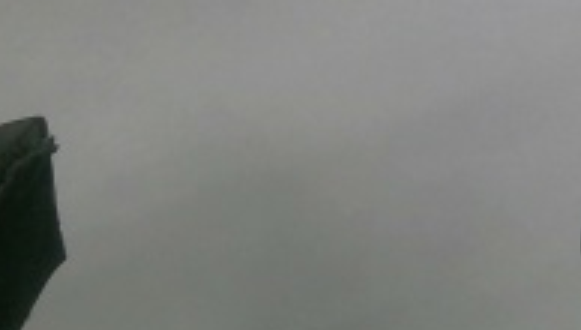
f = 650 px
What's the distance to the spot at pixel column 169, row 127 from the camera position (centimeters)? Somewhere near 17.3 centimeters.
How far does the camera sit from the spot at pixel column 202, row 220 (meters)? 0.178 meters or so.
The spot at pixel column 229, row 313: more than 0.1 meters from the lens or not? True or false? true
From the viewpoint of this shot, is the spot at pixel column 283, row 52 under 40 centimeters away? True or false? true
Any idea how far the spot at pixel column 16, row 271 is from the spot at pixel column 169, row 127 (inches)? The distance is about 3.7 inches.
